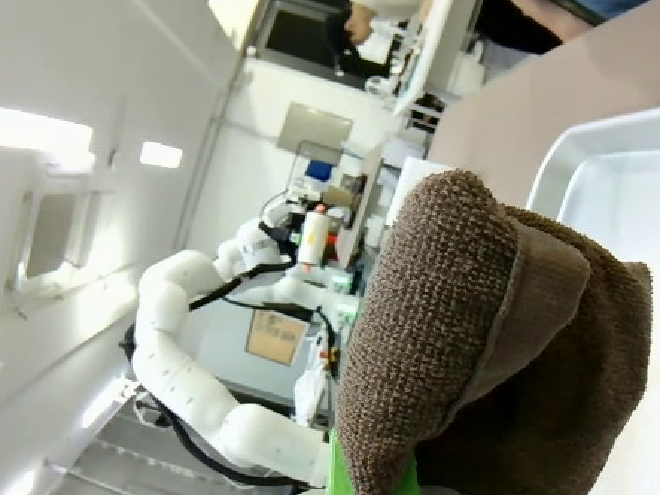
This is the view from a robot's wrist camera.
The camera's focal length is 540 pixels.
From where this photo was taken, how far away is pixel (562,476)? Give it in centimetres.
about 13.2 centimetres
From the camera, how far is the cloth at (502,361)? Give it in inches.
about 4.3 inches
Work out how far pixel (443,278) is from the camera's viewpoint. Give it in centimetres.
about 10.4 centimetres
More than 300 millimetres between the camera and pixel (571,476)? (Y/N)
N
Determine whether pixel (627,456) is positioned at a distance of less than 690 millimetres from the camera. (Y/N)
Y
